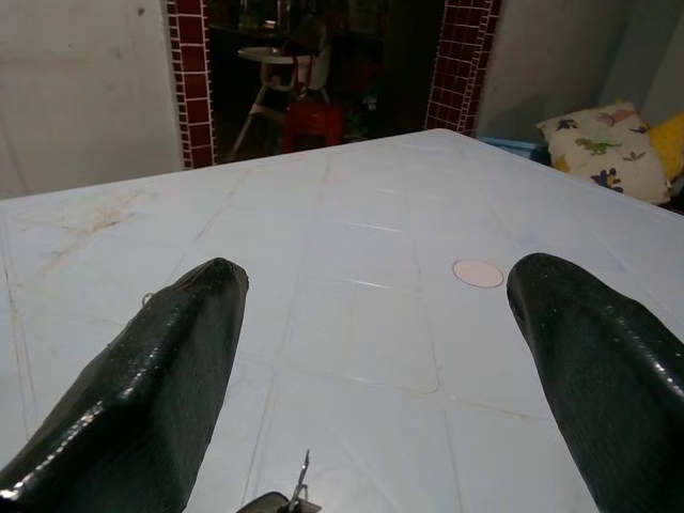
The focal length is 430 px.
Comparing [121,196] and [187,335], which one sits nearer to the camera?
[187,335]

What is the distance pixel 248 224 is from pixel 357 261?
135 millimetres

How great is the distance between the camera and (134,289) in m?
0.372

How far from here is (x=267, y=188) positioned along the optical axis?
0.576m

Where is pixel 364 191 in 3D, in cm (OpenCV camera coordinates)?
(3.1, -8.3, 58.9)

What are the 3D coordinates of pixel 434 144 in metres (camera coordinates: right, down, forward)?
(0.180, -0.212, 0.850)

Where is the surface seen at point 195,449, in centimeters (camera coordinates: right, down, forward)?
(-2.5, 3.3, 7.3)

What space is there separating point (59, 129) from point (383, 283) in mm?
754

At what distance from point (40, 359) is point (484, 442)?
0.300 meters

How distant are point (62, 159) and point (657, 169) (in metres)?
1.380

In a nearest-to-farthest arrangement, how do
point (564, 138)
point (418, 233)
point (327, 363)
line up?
point (327, 363) → point (418, 233) → point (564, 138)

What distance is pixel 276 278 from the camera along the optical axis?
39.9 centimetres

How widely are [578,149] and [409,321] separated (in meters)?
1.096

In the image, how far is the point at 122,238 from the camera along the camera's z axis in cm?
44.2

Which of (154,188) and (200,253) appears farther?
(154,188)

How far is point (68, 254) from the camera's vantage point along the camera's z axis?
0.411 m

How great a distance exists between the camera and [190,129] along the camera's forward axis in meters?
0.911

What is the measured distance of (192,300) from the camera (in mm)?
75

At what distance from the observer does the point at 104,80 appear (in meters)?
0.819

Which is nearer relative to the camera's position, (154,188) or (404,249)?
(404,249)

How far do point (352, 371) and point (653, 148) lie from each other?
1226 mm

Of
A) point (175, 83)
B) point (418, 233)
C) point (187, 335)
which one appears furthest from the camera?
point (175, 83)

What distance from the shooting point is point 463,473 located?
24.5cm
